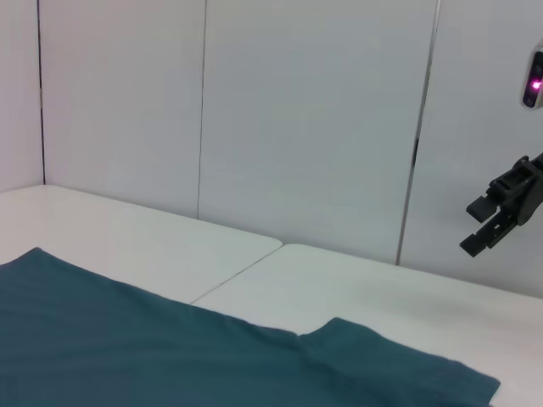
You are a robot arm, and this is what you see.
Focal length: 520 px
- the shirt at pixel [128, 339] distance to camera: 551 mm
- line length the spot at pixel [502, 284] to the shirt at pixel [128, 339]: 554 mm
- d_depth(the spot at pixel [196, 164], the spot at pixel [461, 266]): 173 mm
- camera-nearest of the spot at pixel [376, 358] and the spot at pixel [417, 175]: the spot at pixel [376, 358]
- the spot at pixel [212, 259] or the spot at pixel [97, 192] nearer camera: the spot at pixel [212, 259]
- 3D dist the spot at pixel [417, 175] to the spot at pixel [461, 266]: 158 mm
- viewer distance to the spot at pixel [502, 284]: 786 mm
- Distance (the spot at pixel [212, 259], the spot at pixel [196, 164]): 249 mm
